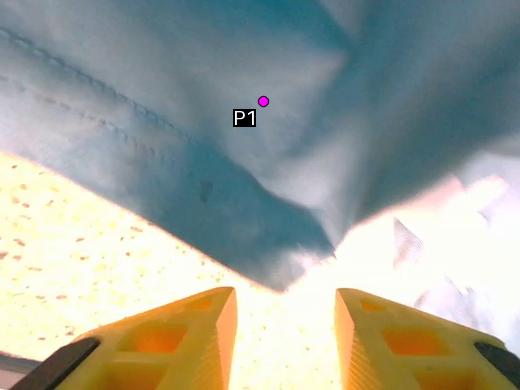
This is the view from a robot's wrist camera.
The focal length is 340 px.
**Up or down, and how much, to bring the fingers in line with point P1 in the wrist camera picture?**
Up by 50mm.

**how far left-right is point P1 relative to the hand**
Left by 6mm.

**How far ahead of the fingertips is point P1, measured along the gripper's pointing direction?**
21mm.

